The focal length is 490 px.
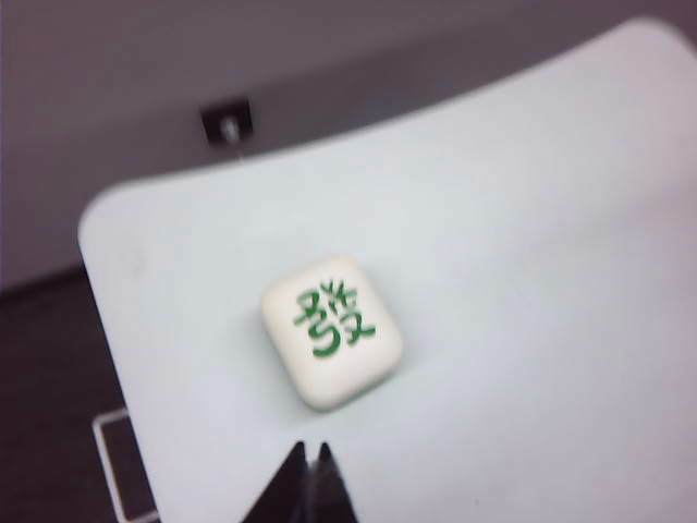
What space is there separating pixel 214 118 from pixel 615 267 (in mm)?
720

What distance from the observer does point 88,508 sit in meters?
0.961

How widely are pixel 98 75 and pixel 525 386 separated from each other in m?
0.725

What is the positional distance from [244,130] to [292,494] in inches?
37.52

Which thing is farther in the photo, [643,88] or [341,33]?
[341,33]

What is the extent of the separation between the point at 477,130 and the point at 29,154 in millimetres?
715

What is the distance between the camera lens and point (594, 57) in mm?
598

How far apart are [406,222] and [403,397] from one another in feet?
0.545

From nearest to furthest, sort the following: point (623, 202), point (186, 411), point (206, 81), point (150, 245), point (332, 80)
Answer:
1. point (186, 411)
2. point (150, 245)
3. point (623, 202)
4. point (206, 81)
5. point (332, 80)

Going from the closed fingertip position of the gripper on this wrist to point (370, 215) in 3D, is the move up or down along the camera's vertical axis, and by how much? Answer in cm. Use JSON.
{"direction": "up", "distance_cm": 8.4}

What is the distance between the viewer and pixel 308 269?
38.6 cm

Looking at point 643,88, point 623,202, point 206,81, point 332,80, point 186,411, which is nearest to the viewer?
point 186,411

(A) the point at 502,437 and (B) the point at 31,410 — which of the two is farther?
(B) the point at 31,410

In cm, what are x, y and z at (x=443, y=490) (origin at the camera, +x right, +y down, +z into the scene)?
(6.5, 17.3, 37.6)

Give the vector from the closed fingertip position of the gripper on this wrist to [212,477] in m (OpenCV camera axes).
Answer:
(-0.098, 0.122, 0.274)

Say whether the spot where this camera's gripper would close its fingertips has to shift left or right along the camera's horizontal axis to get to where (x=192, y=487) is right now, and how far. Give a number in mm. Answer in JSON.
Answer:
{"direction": "left", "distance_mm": 112}

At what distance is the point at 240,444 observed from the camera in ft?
1.248

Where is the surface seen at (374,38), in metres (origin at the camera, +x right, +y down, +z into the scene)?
(0.030, -0.409, 0.905)

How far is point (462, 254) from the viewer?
0.467 metres

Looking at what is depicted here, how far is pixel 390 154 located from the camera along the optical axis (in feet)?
1.680

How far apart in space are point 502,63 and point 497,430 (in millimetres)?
977

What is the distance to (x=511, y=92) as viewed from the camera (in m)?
0.562

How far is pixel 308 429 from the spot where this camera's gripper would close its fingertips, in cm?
30.9

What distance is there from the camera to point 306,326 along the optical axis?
0.362 m

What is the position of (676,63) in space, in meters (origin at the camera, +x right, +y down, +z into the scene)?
(0.390, -0.244, 0.605)

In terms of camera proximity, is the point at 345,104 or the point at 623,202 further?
the point at 345,104

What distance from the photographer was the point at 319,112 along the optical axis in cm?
101.6
